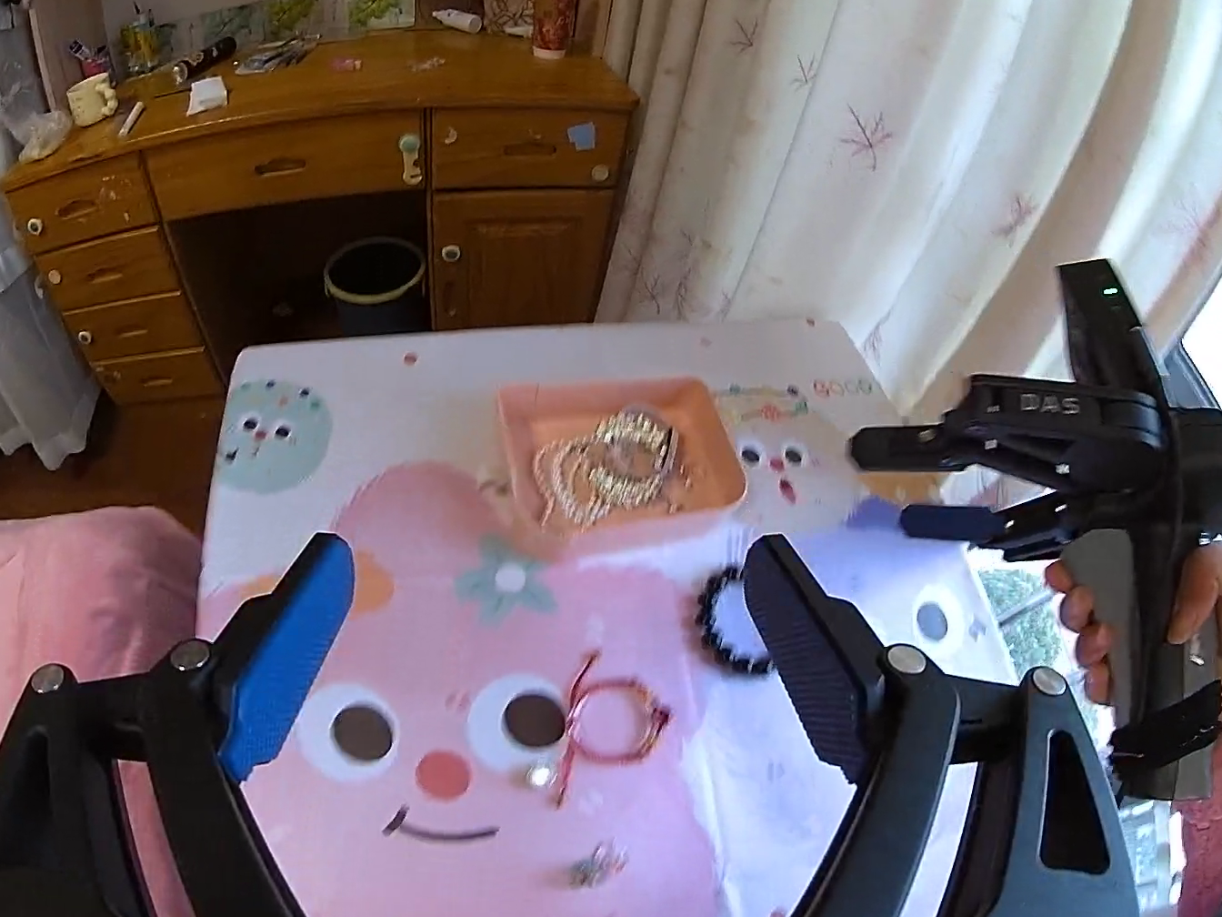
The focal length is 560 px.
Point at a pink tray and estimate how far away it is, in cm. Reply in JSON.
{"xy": [537, 414], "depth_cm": 46.0}
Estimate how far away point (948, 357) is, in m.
0.426
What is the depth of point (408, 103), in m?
0.759
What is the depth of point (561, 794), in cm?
28.6
